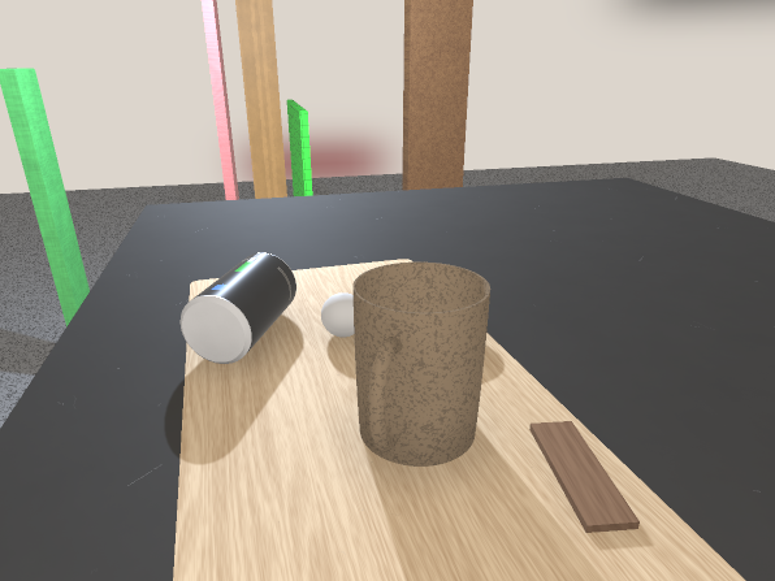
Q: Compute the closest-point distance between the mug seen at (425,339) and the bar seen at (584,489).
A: 3.9 centimeters
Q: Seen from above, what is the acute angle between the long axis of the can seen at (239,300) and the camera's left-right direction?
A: 79°
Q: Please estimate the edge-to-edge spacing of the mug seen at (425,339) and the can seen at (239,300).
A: 11.9 centimeters
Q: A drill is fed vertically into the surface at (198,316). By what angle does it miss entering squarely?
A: 90°
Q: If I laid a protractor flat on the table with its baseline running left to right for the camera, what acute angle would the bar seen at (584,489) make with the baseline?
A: 84°
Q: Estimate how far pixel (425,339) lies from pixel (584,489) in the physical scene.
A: 13.5 centimeters
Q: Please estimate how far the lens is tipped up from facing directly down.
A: 67°
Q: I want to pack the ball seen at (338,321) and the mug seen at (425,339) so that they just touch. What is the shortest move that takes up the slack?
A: 9.8 centimeters
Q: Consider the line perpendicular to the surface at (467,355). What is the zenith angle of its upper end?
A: 89°
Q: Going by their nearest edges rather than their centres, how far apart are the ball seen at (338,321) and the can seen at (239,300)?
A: 3.9 centimeters
